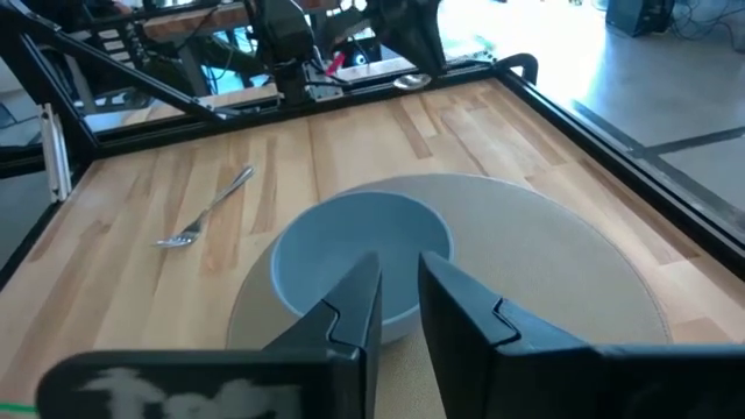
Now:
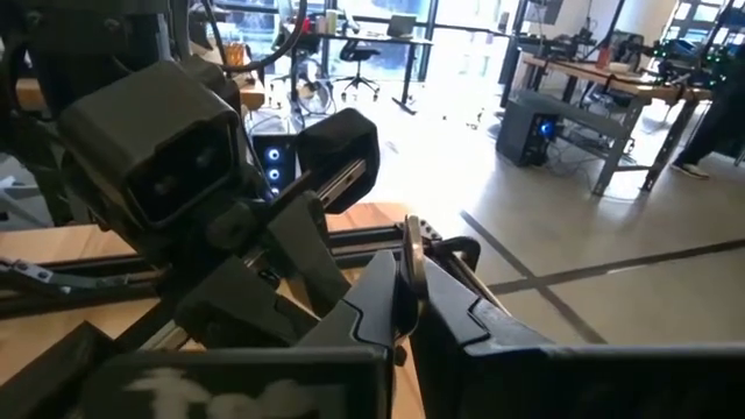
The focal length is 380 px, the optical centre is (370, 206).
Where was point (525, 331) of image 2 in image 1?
on the gripper
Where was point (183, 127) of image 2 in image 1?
moved
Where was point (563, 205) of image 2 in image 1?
[692, 70]
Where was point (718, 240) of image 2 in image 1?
out of view
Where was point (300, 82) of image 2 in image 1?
out of view
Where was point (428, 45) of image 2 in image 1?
out of view
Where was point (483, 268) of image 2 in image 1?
hidden
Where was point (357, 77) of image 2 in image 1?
out of view
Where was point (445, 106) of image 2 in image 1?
out of view
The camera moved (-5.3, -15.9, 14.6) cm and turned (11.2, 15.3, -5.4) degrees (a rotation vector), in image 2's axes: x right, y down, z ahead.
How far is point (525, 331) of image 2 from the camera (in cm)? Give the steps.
Match in image 1: it moves with the camera, so can't triangulate
Depth by eye ≈ 6.3 cm
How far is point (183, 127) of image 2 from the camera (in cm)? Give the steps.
Match in image 1: it moved, so can't triangulate
Depth by eye ≈ 13.0 cm
